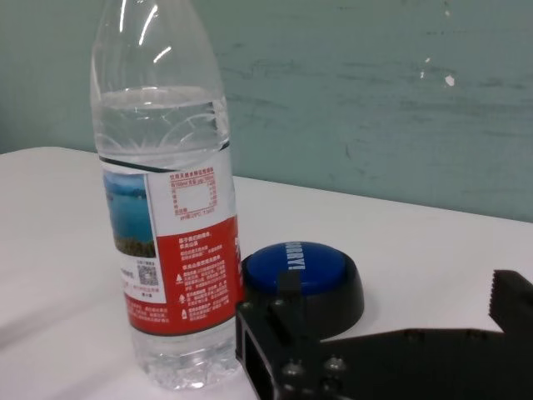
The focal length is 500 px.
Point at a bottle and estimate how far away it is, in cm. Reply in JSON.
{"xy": [158, 102], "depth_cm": 22.3}
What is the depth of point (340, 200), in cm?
54.5
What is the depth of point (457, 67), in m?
0.458
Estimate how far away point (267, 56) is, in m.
0.577
